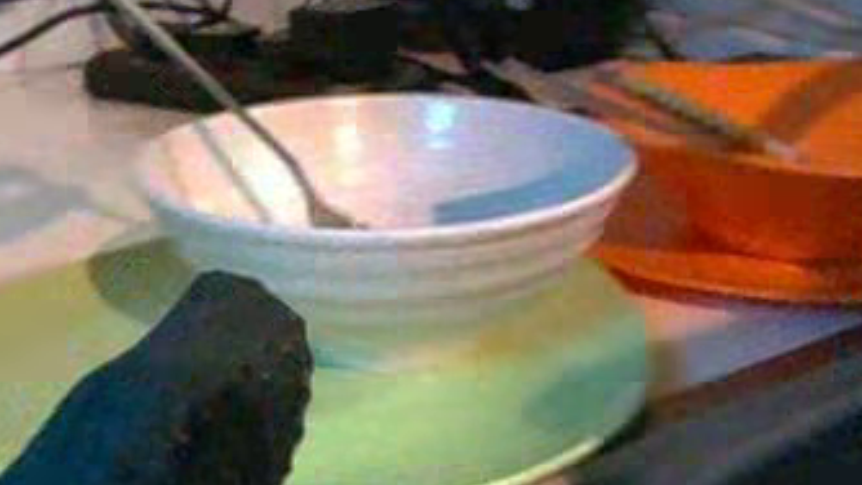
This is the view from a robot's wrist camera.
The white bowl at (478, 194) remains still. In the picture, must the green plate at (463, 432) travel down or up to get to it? up
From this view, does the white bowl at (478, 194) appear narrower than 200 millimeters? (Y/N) Y
